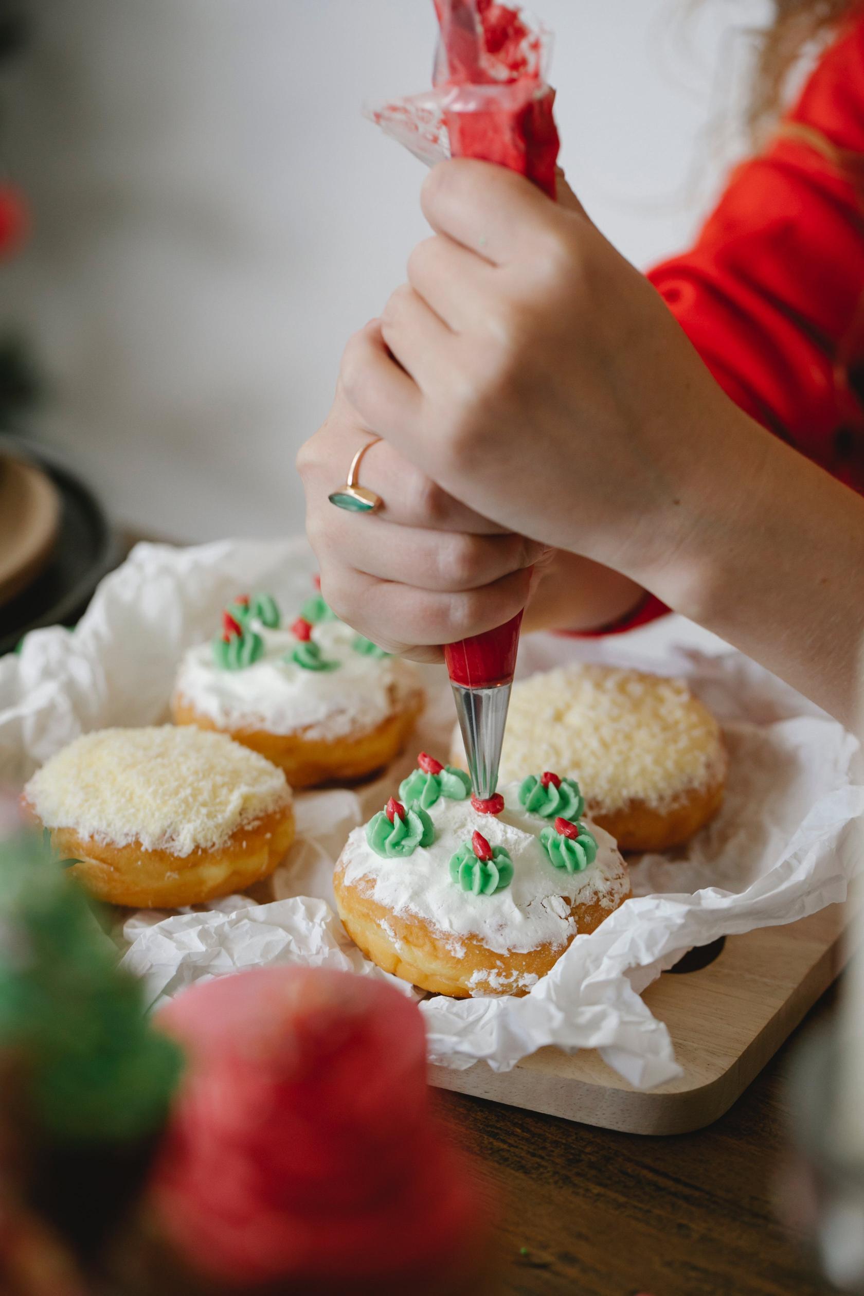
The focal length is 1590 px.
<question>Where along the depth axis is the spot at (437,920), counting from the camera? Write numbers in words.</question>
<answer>Forty-five centimetres</answer>
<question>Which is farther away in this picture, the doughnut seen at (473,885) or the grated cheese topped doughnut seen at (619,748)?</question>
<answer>The grated cheese topped doughnut</answer>
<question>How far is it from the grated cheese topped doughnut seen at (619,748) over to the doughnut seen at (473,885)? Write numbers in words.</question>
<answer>Eleven centimetres</answer>
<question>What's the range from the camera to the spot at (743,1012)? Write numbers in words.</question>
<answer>Forty-four centimetres</answer>
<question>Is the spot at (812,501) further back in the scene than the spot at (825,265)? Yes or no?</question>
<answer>No</answer>
